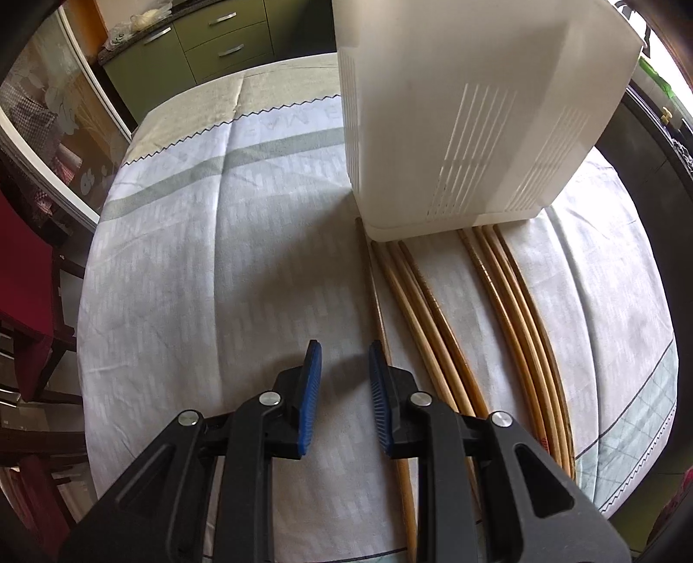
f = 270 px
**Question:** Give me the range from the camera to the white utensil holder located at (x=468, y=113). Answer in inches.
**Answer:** 2.8 inches

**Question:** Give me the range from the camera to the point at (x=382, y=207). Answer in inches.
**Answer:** 4.6 inches

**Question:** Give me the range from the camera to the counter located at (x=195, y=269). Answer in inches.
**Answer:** 5.9 inches

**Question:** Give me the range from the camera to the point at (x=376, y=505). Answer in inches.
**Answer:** 4.1 inches

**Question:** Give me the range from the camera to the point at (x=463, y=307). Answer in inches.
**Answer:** 5.4 inches

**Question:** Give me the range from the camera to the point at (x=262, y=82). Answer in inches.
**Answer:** 8.9 inches

